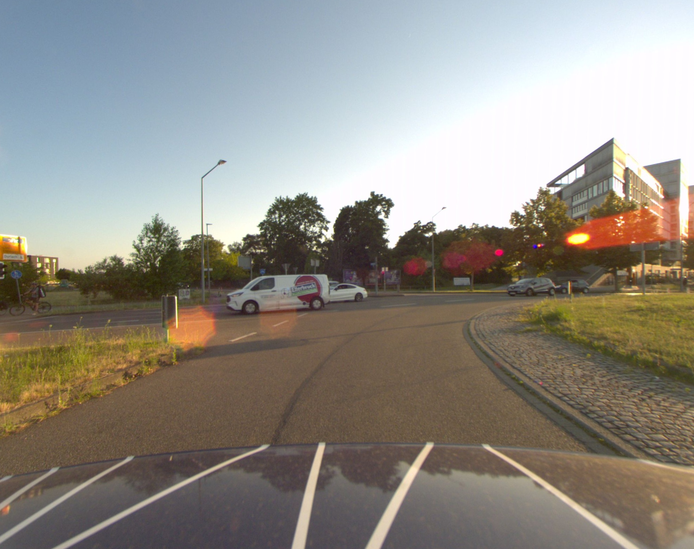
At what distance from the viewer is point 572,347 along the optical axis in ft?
23.0

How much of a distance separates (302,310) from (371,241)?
35538 millimetres

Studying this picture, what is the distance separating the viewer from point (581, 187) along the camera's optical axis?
80.5 meters

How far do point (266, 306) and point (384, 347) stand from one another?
9.14 metres

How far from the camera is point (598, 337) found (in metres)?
7.48

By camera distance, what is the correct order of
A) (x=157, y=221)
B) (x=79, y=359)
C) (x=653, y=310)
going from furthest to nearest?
(x=157, y=221)
(x=653, y=310)
(x=79, y=359)

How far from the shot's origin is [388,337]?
917 centimetres

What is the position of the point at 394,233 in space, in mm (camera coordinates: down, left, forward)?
(-7129, -7825, 56530)

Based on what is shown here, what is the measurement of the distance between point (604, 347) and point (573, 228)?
40.2 m

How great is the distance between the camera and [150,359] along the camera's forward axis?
5.97 metres

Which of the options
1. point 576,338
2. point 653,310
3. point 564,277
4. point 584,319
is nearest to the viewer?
point 576,338

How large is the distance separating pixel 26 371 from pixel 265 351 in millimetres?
4277

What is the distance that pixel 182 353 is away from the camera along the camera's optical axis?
6608 millimetres

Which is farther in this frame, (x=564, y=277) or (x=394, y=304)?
(x=564, y=277)

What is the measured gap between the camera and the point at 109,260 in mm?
25278

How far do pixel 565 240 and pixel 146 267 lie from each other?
44.5 m

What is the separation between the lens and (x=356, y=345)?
803cm

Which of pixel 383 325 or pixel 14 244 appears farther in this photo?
pixel 14 244

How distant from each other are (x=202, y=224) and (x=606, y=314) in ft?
76.9

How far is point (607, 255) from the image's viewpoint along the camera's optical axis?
4043cm

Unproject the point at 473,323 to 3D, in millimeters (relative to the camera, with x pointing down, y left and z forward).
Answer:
(1687, -4285, 11349)

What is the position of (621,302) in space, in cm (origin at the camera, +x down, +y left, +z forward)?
(135, -1286, 1620)

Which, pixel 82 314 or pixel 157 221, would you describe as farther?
pixel 157 221
